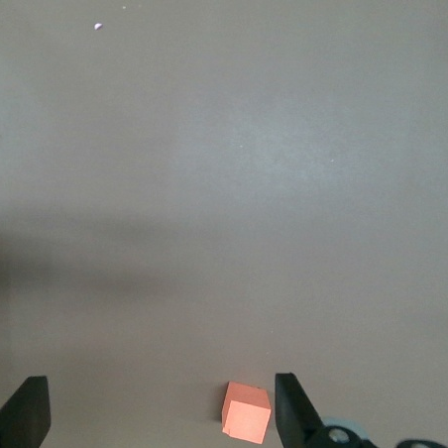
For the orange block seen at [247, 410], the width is 6.9 centimeters.
